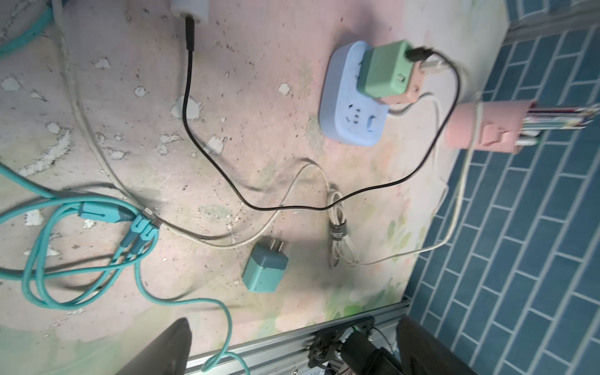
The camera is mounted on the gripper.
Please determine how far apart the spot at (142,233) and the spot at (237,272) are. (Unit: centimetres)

approximately 11.4 centimetres

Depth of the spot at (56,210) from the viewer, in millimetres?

approximately 148 millimetres

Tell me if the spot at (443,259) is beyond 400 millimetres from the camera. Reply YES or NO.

YES

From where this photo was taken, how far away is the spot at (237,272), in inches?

approximately 9.9 inches

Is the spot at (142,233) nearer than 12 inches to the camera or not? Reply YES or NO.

YES

